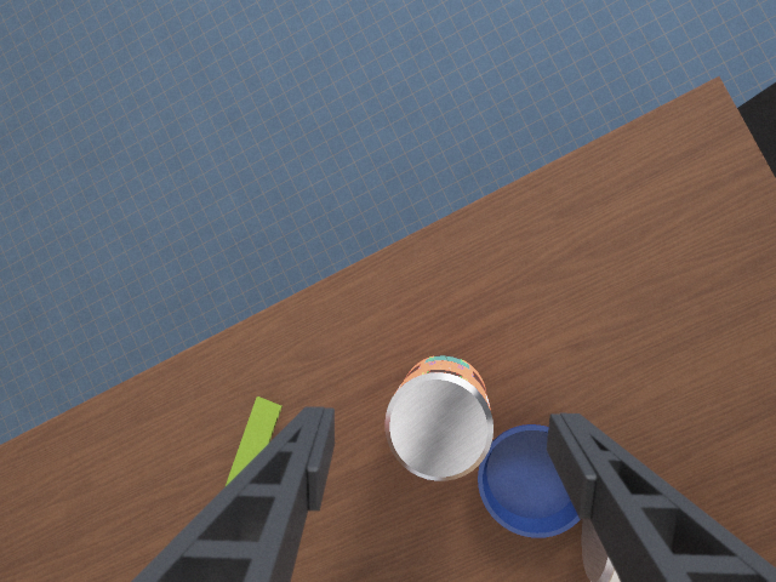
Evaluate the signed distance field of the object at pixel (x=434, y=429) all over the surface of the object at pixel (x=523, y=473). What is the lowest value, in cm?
1.5 cm
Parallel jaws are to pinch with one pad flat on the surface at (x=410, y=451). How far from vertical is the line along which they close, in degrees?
0°
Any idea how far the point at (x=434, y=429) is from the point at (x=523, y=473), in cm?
14.0 cm
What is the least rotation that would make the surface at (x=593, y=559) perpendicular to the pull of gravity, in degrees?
90°
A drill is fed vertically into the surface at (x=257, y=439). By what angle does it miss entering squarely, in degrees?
0°
